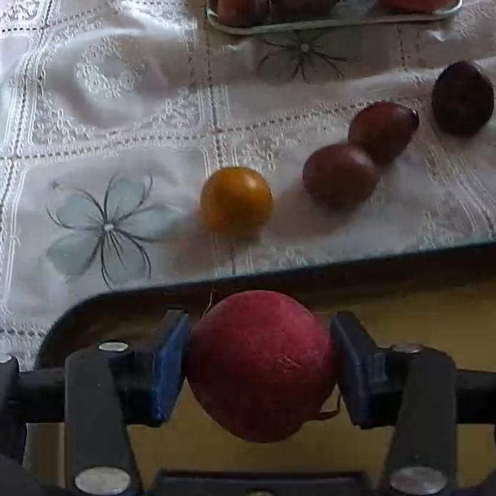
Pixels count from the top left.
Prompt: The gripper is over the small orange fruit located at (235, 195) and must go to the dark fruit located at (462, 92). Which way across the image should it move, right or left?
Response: Right

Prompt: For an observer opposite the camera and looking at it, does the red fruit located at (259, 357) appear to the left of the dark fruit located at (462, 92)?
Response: No

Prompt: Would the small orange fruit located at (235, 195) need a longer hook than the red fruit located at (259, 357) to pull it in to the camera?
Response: Yes

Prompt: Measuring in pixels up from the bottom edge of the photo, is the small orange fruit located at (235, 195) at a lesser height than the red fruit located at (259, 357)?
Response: No

